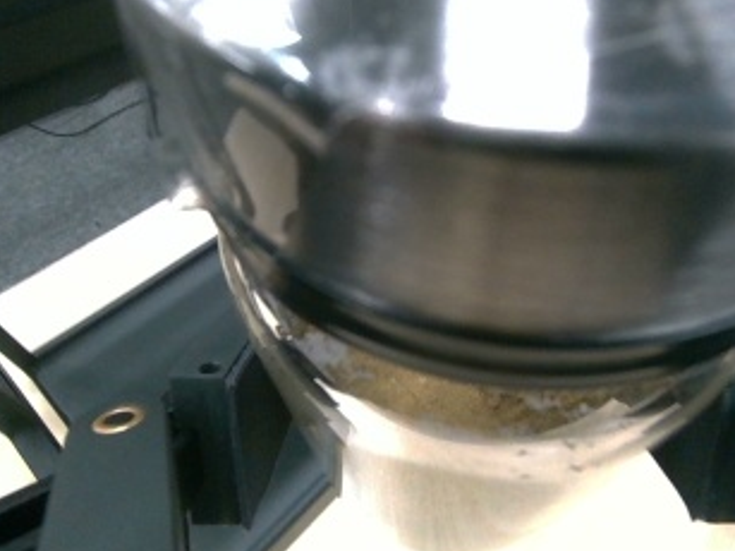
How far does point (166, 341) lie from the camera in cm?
38.8

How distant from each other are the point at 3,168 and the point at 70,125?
0.704 ft

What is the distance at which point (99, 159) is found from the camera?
1431 millimetres

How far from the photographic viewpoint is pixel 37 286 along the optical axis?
414mm

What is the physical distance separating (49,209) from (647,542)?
142.4 cm

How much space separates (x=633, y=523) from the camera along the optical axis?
31.9 centimetres

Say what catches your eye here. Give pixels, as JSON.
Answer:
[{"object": "jar", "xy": [472, 288]}]

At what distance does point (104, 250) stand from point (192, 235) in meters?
0.069

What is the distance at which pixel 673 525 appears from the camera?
1.045ft

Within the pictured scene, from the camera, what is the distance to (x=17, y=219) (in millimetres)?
1296

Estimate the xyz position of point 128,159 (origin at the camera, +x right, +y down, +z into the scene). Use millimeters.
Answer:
(-636, -310, 1435)

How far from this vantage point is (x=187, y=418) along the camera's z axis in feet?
0.250

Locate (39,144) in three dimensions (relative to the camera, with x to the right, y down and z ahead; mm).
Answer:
(-878, -351, 1458)

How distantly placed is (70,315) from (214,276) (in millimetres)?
105

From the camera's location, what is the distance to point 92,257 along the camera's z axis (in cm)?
43.3
